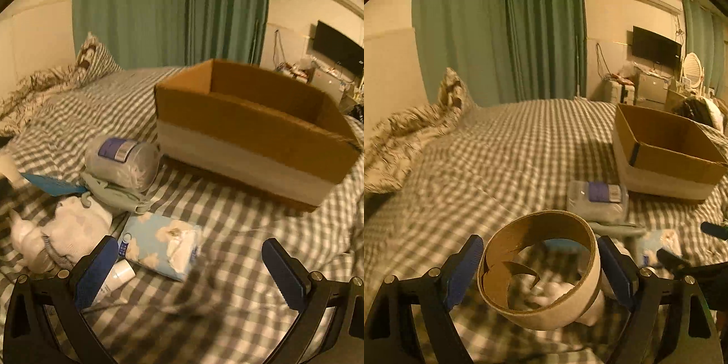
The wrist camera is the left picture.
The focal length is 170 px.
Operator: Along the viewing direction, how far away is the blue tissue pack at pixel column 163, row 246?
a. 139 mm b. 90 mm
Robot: a
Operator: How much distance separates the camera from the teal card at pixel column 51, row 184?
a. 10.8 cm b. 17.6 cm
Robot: b
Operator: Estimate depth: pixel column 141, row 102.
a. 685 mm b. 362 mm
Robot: b
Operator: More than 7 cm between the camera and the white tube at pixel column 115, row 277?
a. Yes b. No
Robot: a
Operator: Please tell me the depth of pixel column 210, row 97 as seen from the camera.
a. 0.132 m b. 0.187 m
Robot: a
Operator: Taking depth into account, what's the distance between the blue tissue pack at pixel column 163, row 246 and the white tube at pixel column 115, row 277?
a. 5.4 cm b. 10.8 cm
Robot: a
